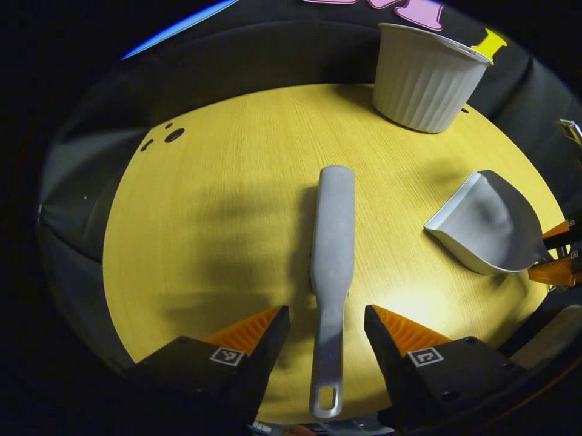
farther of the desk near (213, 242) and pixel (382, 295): The desk near (213, 242).
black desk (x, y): Not visible.
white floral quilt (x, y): Not visible.
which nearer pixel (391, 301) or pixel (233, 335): Pixel (233, 335).
